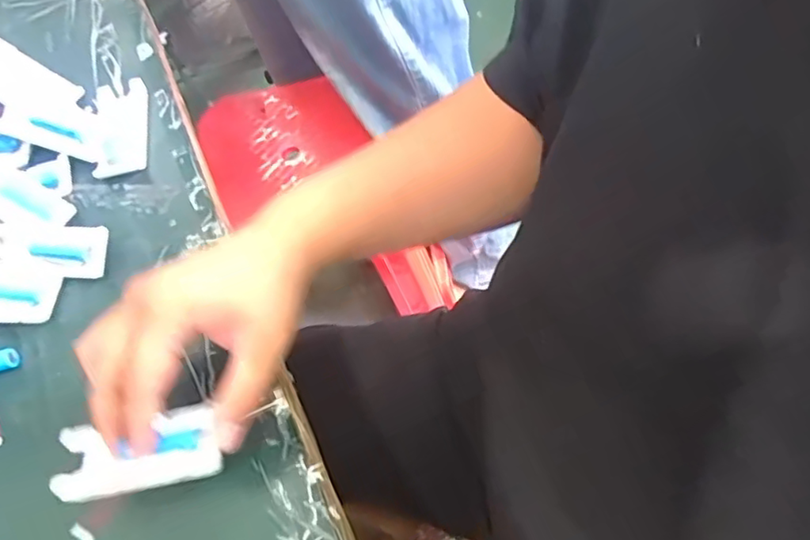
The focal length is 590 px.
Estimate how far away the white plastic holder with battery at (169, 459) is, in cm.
35.7
